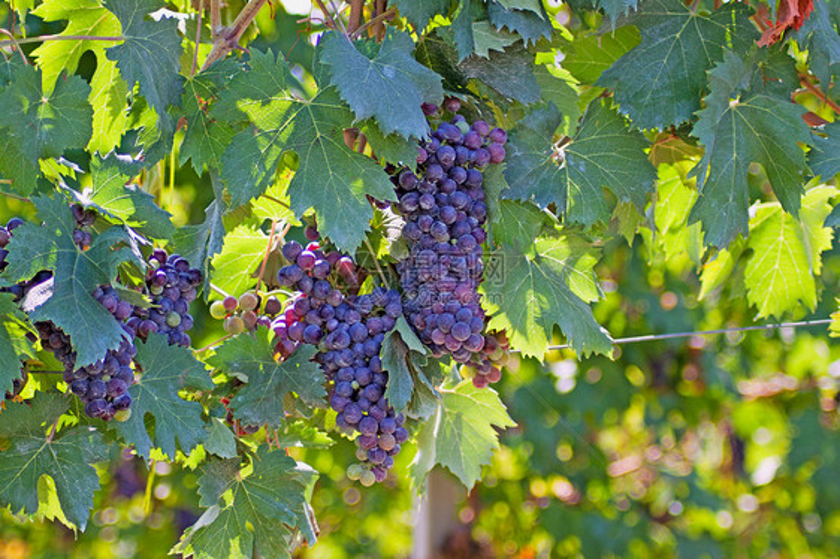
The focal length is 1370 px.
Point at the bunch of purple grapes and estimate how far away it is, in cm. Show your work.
Pixel: (449, 236)
Edge pixels: (452, 99), (476, 383)
Size in pixels = sqrt((476 - 452)^2 + (383 - 99)^2) = 285 px
Real size: about 20.1 cm
Distance = focal length * real size / size in pixels = 1370 * 20.1 / 285 = 96.6 cm
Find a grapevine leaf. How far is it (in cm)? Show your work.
Pixel: (311, 144)
Edge pixels: (233, 79), (365, 230)
Size in pixels = sqrt((365 - 233)^2 + (230 - 79)^2) = 201 px
Real size: about 14.0 cm
Distance = focal length * real size / size in pixels = 1370 * 14.0 / 201 = 95.4 cm
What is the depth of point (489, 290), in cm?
100.3
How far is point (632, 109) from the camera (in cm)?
101.7
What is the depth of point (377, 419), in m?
0.964
